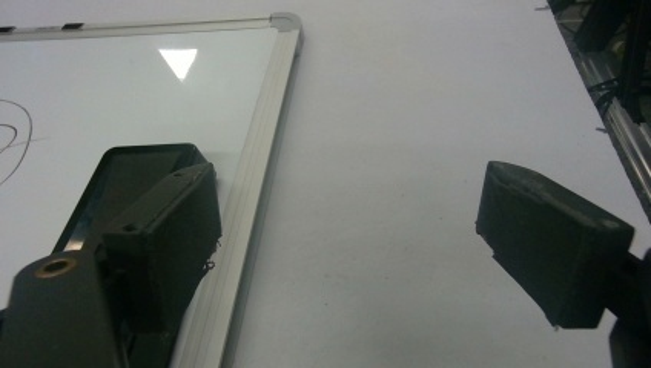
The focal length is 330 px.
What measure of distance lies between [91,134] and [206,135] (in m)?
0.08

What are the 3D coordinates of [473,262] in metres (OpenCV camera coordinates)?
(0.068, 0.036, 0.152)

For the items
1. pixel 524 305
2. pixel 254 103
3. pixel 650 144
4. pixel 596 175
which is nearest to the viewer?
pixel 524 305

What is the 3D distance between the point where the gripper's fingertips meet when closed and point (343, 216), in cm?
6.1

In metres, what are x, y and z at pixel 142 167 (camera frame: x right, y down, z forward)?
(-0.083, -0.007, 0.150)

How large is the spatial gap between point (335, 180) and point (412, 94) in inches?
3.18

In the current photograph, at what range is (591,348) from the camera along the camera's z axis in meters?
0.13

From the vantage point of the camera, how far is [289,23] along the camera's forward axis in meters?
0.26

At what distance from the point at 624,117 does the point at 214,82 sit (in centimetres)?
141.2

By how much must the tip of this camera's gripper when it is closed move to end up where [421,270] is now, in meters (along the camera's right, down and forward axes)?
(0.035, 0.033, 0.041)

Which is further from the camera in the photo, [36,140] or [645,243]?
[36,140]

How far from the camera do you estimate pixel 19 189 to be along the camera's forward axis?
196 mm

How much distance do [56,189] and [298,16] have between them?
0.704 feet

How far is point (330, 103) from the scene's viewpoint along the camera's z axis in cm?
21.8

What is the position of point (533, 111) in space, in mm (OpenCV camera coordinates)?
(124, -43, 198)

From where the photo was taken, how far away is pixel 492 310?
140 mm

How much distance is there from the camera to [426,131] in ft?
0.65

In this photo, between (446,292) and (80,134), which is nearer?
(446,292)

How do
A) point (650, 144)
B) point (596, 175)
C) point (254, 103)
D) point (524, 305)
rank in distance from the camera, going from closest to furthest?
point (524, 305) → point (596, 175) → point (254, 103) → point (650, 144)

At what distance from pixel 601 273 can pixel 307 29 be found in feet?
0.83

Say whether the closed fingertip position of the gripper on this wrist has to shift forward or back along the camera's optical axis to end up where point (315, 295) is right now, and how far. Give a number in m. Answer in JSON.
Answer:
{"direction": "forward", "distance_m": 0.039}

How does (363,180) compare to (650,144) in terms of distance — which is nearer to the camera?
(363,180)

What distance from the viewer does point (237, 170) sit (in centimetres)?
18.3

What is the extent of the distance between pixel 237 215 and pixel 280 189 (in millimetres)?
30

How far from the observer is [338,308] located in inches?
5.79

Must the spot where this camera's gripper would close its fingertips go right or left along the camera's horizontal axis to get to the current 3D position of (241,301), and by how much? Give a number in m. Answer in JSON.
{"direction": "left", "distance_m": 0.047}

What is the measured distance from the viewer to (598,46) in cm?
121.5
